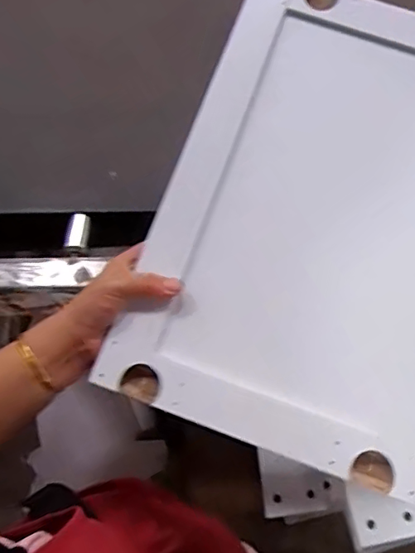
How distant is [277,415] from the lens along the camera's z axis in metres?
0.439

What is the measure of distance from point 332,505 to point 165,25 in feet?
4.145

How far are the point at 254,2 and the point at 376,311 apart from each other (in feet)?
1.000

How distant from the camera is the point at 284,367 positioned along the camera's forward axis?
1.458ft

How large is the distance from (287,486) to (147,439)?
42.8cm

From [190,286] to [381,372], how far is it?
0.556 ft

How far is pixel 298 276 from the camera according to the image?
453mm

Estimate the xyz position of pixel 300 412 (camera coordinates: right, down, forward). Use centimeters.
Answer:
(7.5, 10.6, 43.9)

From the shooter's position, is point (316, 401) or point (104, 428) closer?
point (316, 401)

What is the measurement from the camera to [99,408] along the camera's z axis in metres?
1.395

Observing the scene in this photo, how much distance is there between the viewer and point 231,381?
448 mm

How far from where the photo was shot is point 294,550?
1323 millimetres

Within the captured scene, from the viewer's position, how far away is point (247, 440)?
438 mm

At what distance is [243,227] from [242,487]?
3.310 feet

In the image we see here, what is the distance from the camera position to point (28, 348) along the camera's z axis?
457 mm

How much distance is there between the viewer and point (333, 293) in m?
0.444

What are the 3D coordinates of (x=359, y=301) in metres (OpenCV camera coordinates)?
(0.126, 0.020, 0.437)

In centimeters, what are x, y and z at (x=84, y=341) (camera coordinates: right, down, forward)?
(-9.7, 5.0, 45.1)

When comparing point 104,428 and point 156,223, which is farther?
point 104,428

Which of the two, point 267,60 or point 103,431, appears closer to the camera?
point 267,60

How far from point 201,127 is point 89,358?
217mm
